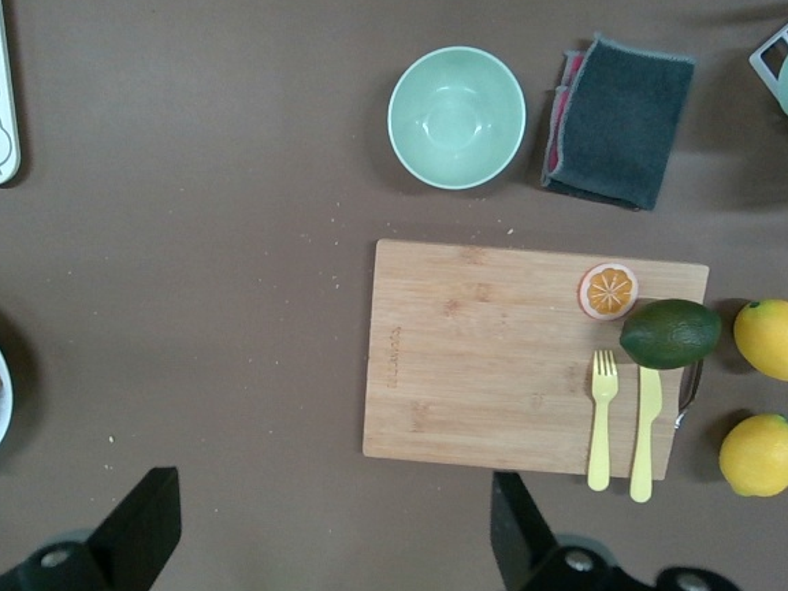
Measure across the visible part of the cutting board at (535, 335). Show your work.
Physical span ≈ 23.7 cm
Endpoints: (525, 469), (542, 252)
Span in pixels = √((542 - 525)² + (469 - 252)²) = 218 px
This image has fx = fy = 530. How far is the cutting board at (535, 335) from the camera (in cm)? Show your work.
Distance = focal length × physical span / span in pixels = 530 × 23.7 / 218 = 57.6 cm
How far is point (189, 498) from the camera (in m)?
0.62
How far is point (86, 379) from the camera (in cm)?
59.3
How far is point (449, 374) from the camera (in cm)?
55.3
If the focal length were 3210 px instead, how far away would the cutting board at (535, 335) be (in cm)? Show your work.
Distance = focal length × physical span / span in pixels = 3210 × 23.7 / 218 = 349.0 cm
